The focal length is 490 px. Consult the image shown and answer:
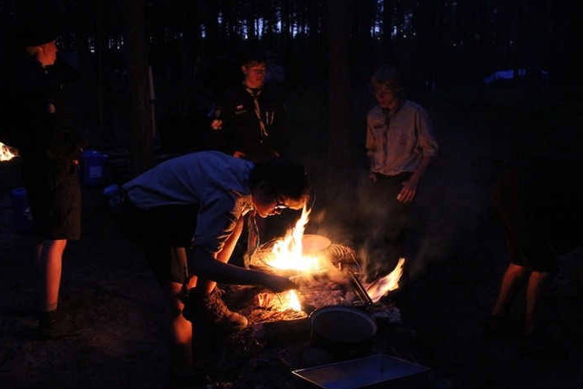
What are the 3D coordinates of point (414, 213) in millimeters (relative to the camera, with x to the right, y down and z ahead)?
(1774, 270, 7008)

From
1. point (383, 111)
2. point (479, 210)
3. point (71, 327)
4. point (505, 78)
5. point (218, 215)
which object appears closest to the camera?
point (218, 215)

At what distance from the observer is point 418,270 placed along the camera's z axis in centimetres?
563

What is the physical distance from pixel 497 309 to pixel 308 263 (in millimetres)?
1738

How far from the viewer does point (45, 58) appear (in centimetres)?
372

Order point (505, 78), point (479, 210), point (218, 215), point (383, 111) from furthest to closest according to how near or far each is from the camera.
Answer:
point (505, 78)
point (479, 210)
point (383, 111)
point (218, 215)

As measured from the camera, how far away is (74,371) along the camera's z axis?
3520 millimetres

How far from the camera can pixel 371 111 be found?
481 cm

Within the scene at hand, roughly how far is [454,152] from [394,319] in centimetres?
735

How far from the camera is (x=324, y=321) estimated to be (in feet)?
9.54

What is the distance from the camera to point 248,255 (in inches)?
149

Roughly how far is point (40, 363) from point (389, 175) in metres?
3.32

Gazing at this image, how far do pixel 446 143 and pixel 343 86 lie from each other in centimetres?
572

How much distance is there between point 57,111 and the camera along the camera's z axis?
3.67 metres

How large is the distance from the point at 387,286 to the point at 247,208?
1.82 meters

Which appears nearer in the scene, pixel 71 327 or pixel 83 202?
pixel 71 327

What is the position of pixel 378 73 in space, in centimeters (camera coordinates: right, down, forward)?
(79, -111, 447)

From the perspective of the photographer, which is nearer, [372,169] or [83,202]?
[372,169]

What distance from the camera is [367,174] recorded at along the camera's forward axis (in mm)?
8111

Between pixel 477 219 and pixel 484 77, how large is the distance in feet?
111

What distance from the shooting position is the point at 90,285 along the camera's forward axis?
486 cm

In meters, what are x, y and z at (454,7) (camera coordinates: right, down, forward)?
(17.03, -19.42, 50.93)

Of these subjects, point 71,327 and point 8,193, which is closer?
point 71,327
